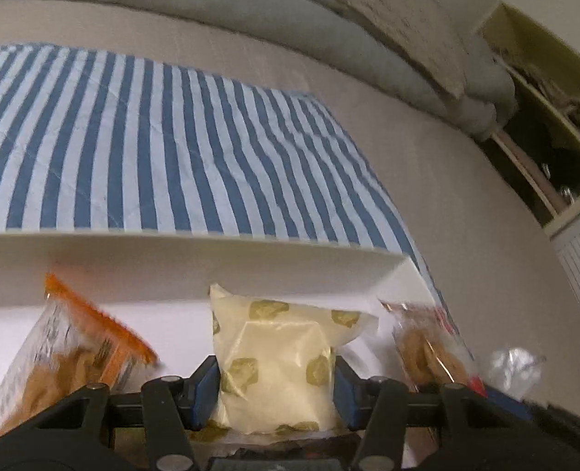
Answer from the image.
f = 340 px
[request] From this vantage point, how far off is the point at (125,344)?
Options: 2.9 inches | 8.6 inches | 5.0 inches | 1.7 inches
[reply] 5.0 inches
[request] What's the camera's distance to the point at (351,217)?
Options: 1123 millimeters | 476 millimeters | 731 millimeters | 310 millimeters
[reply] 310 millimeters
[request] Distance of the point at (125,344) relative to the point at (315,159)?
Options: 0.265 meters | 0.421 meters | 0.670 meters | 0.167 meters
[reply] 0.265 meters
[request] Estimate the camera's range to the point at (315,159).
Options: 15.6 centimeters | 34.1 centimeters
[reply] 34.1 centimeters
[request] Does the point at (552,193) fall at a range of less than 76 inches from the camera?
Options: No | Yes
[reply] Yes
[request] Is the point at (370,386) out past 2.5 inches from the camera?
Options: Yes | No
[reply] Yes
